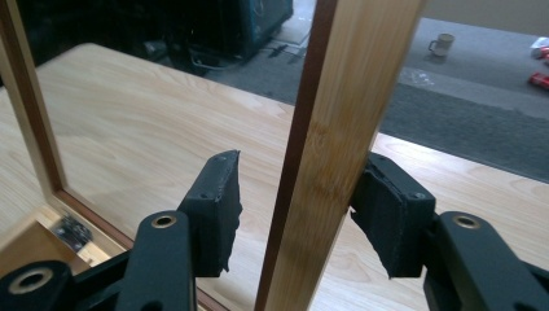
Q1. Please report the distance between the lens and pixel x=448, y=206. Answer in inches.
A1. 11.6 in

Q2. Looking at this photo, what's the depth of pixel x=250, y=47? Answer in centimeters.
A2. 169.9 cm

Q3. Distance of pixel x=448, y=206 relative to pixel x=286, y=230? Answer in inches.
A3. 10.9 in

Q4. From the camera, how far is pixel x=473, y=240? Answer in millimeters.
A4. 62 mm

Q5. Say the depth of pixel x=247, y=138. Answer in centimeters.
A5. 37.3 cm

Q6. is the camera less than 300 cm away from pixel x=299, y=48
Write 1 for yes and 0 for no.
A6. 1

